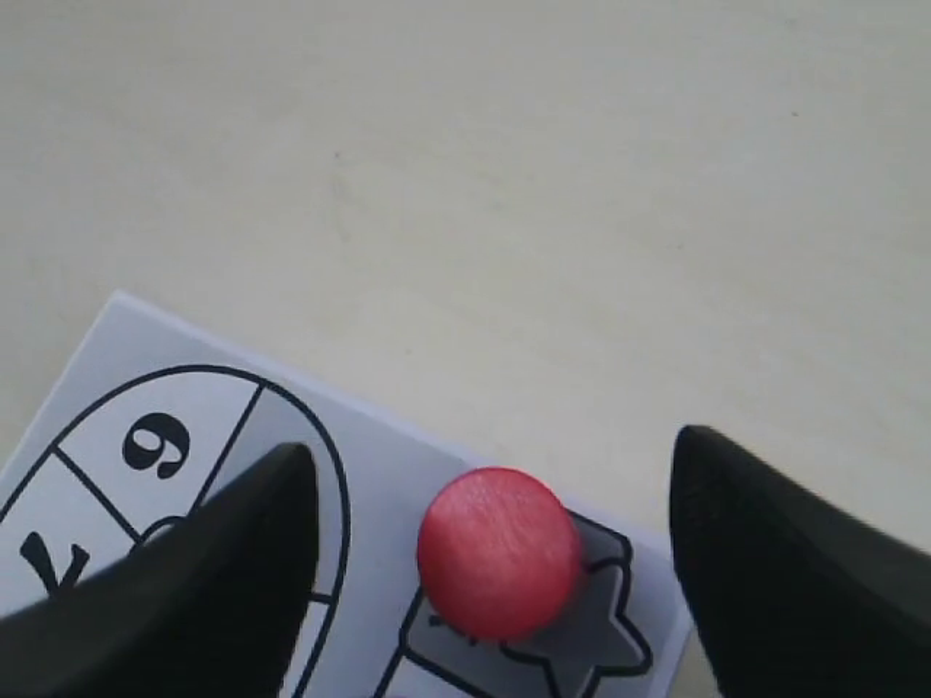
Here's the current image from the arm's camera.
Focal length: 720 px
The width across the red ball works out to 1.4 inches.
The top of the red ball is 2.0 inches above the work surface.
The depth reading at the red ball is 5.9 inches.
